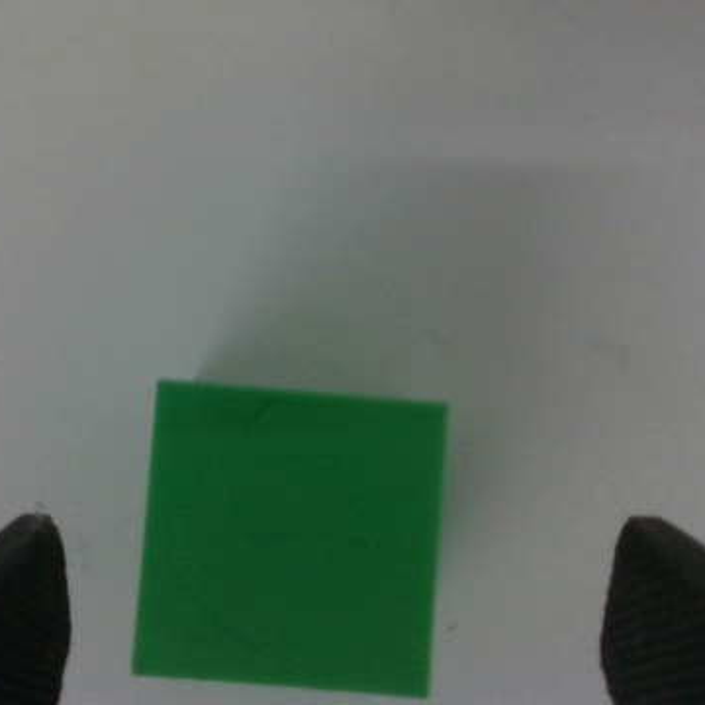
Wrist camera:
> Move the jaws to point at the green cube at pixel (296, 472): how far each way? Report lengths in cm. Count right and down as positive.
[-0.4, -0.3]
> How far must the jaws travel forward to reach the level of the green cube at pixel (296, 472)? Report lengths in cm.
3.0
